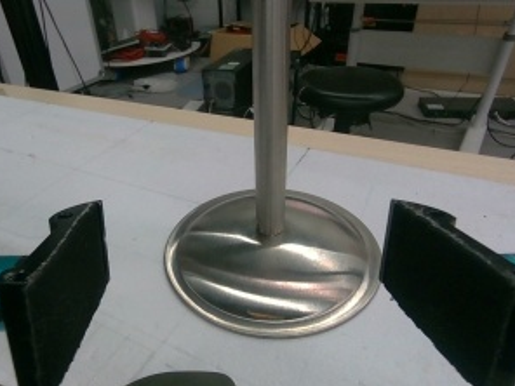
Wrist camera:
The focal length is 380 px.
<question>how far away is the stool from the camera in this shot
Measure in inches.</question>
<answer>42.3 in</answer>
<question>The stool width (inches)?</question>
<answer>10.8 in</answer>
